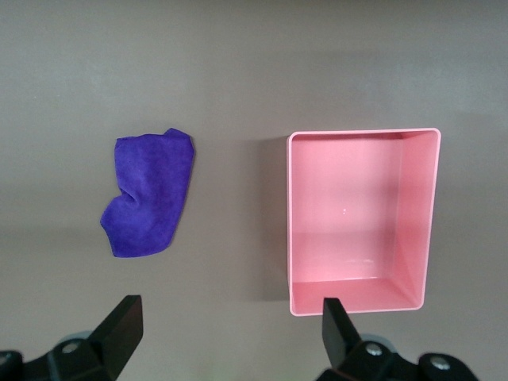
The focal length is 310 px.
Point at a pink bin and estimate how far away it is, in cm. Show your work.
Pixel: (362, 186)
Edge pixels: (363, 131), (365, 311)
Span in pixels = sqrt((365 - 363)**2 + (311 - 131)**2) = 180 px
Physical span ~ 32.6 cm
Distance = focal length * physical span / span in pixels = 310 * 32.6 / 180 = 56.1 cm
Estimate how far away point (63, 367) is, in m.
0.10
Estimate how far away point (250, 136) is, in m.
0.56
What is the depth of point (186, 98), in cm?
54.5
